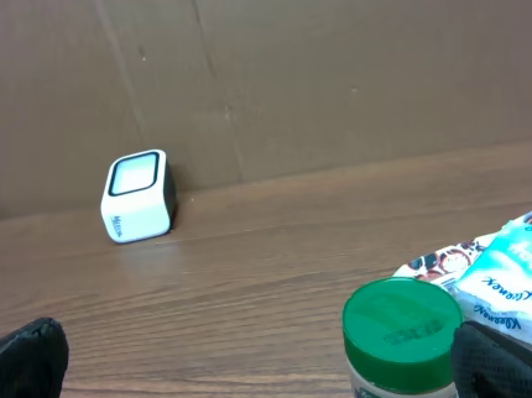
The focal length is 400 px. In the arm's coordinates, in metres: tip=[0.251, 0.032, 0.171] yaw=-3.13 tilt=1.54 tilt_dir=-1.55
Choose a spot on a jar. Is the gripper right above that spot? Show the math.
Jar: pixel (401, 315)
Going straight down, the gripper lands: below the picture
Error right in the picture ≈ 0.055 m
Error up in the picture ≈ 0.098 m
Picture right, in the arm's axes = (cos(yaw), sin(yaw)) = (cos(-3.13), sin(-3.13)) = (-1.000, -0.012)
Picture up, in the arm's axes = (-sin(yaw), cos(yaw)) = (0.012, -1.000)
Move = error right × picture right + error up × picture up = 0.055 × (-1.000, -0.012) + 0.098 × (0.012, -1.000) = (-0.054, -0.099) m
Target = tip + move = (0.251, 0.032) + (-0.054, -0.099) = (0.197, -0.067) m
Length of the move = √((-0.054)² + (-0.099)²) = 0.113 m
Lined up (within 0.02 m)? 0.113 ≥ 0.02, so no
